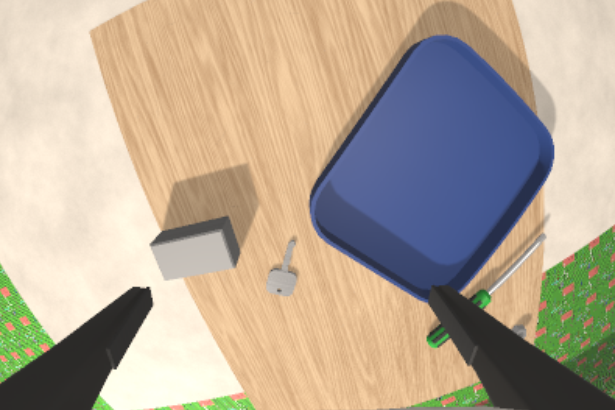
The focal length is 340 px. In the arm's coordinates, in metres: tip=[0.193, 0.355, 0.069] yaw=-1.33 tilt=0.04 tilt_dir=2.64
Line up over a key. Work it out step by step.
Key: pixel (282, 276)
Where the gripper would land: (293, 175)
Error right in the image: about -0.009 m
Error up in the image: about -0.086 m
Image right, in the arm's axes = (cos(yaw), sin(yaw)) = (cos(-1.33), sin(-1.33)) = (0.238, -0.971)
Image up, in the arm's axes = (-sin(yaw), cos(yaw)) = (0.971, 0.238)
Move = error right * image right + error up * image up = -0.009 * (0.238, -0.971) + (-0.086) * (0.971, 0.238) = (-0.086, -0.012) m
New position = tip + move = (0.193, 0.355) + (-0.086, -0.012) = (0.107, 0.343) m
Length of the move = sqrt((-0.086)^2 + (-0.012)^2) = 0.087 m
Lined up already (within 0.02 m)? 0.087 >= 0.02, so no
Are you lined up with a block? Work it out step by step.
Block: pixel (196, 248)
Where the gripper would land: (293, 175)
Error right in the image: about -0.072 m
Error up in the image: about -0.048 m
Image right, in the arm's axes = (cos(yaw), sin(yaw)) = (cos(-1.33), sin(-1.33)) = (0.238, -0.971)
Image up, in the arm's axes = (-sin(yaw), cos(yaw)) = (0.971, 0.238)
Move = error right * image right + error up * image up = -0.072 * (0.238, -0.971) + (-0.048) * (0.971, 0.238) = (-0.064, 0.058) m
New position = tip + move = (0.193, 0.355) + (-0.064, 0.058) = (0.129, 0.413) m
Length of the move = sqrt((-0.064)^2 + 0.058^2) = 0.086 m
Lined up (within 0.02 m)? 0.086 >= 0.02, so no
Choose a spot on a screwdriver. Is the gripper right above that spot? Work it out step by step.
Screwdriver: pixel (483, 293)
Where the gripper would land: (293, 175)
Error right in the image: about 0.180 m
Error up in the image: about -0.107 m
Image right, in the arm's axes = (cos(yaw), sin(yaw)) = (cos(-1.33), sin(-1.33)) = (0.238, -0.971)
Image up, in the arm's axes = (-sin(yaw), cos(yaw)) = (0.971, 0.238)
Move = error right * image right + error up * image up = 0.180 * (0.238, -0.971) + (-0.107) * (0.971, 0.238) = (-0.061, -0.200) m
New position = tip + move = (0.193, 0.355) + (-0.061, -0.200) = (0.132, 0.155) m
Length of the move = sqrt((-0.061)^2 + (-0.200)^2) = 0.209 m
Lined up (within 0.02 m)? 0.209 >= 0.02, so no
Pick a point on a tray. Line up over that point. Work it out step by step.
Tray: pixel (433, 170)
Where the gripper would land: (293, 175)
Error right in the image: about 0.111 m
Error up in the image: about 0.006 m
Image right, in the arm's axes = (cos(yaw), sin(yaw)) = (cos(-1.33), sin(-1.33)) = (0.238, -0.971)
Image up, in the arm's axes = (-sin(yaw), cos(yaw)) = (0.971, 0.238)
Move = error right * image right + error up * image up = 0.111 * (0.238, -0.971) + 0.006 * (0.971, 0.238) = (0.032, -0.106) m
New position = tip + move = (0.193, 0.355) + (0.032, -0.106) = (0.225, 0.249) m
Length of the move = sqrt(0.032^2 + (-0.106)^2) = 0.111 m
Lined up already (within 0.02 m)? 0.111 >= 0.02, so no
